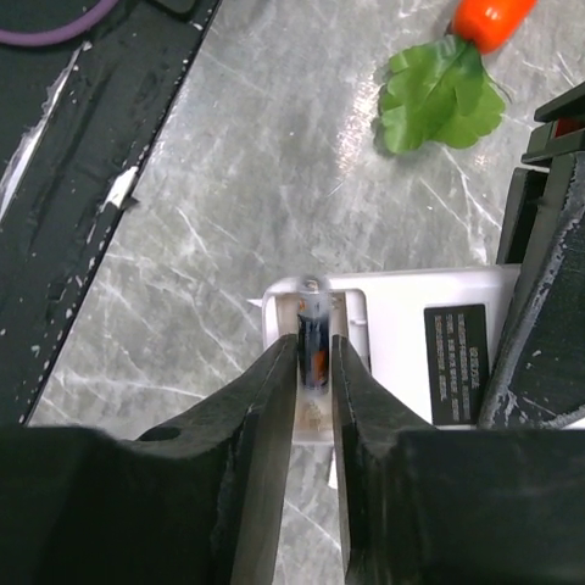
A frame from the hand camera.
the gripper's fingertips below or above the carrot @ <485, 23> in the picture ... below
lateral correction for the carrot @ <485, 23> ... right
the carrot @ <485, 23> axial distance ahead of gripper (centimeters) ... 28.2
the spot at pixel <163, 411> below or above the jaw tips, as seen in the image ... below
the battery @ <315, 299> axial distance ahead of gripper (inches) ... 0.3
